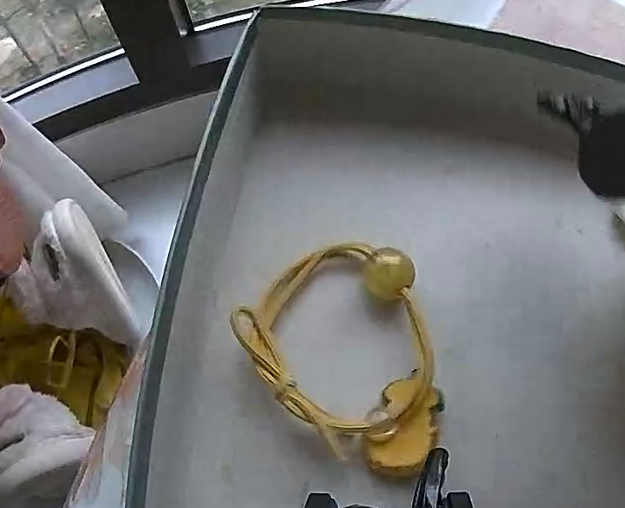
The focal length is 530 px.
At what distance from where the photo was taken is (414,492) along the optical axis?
0.402 feet

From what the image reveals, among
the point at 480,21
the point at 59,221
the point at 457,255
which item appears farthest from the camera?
the point at 59,221

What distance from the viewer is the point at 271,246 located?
0.153 meters

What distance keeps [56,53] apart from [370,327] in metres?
1.363

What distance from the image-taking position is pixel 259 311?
5.57 inches

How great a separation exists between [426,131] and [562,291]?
6.5 centimetres

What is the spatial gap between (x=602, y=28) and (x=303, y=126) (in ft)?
0.453

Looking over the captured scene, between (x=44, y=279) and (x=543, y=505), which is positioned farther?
(x=44, y=279)

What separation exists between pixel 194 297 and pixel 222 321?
0.017 metres

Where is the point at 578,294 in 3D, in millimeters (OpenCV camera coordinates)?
(77, 9, 141)

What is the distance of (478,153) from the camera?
16.1 cm

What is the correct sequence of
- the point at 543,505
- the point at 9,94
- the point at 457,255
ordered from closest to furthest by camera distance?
the point at 543,505 → the point at 457,255 → the point at 9,94

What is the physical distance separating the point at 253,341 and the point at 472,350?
0.059 m

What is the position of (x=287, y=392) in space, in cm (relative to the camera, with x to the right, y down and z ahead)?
(-0.7, 3.4, 13.0)

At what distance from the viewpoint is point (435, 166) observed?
0.524 ft

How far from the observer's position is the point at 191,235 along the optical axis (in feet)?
0.407

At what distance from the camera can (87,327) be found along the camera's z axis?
615mm

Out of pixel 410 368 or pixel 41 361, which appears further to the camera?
pixel 41 361

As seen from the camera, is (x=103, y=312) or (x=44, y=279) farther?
(x=103, y=312)

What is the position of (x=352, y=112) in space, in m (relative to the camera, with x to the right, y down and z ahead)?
(0.011, -0.045, 0.166)

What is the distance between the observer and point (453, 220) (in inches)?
5.99

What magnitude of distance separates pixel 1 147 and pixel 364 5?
539mm

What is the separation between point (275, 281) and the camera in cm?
14.7
